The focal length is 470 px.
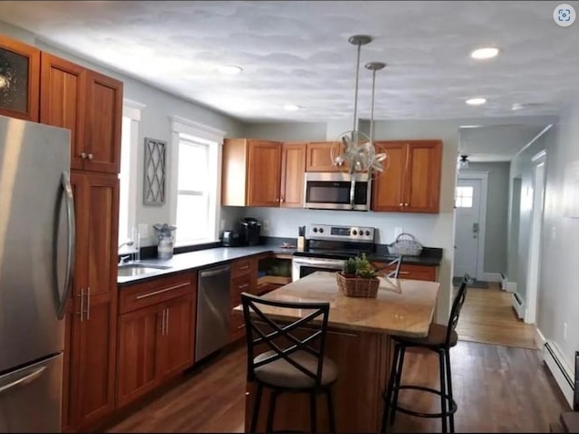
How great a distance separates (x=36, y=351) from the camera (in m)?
2.05

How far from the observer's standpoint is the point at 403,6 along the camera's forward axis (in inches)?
81.9

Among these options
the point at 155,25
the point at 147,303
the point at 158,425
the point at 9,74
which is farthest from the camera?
the point at 147,303

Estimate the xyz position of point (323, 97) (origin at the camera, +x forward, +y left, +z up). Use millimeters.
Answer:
(3946, -285, 1014)

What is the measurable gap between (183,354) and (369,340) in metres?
1.67

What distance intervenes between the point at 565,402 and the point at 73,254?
2779 millimetres

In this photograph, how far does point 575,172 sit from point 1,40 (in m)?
2.27

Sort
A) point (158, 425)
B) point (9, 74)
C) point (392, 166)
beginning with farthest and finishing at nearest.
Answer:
point (392, 166) → point (9, 74) → point (158, 425)

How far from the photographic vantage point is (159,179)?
3.93 m

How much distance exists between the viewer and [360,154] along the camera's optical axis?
285cm

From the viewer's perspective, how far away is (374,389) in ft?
7.26

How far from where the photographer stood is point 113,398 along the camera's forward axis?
106 inches

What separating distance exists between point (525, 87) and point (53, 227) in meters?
3.15

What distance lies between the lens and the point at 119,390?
9.01 feet

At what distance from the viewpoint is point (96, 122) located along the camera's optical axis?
98.3 inches

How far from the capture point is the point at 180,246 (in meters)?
4.30

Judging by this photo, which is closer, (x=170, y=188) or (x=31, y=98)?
(x=31, y=98)

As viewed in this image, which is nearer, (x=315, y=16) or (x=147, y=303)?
(x=315, y=16)

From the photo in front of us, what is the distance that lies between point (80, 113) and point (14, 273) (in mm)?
898

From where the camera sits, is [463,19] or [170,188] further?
[170,188]

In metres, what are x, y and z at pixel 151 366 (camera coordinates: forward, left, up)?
(3.03, 0.89, -0.97)

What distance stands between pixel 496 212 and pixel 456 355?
483cm

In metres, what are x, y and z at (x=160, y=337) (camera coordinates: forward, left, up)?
(3.11, 0.86, -0.80)
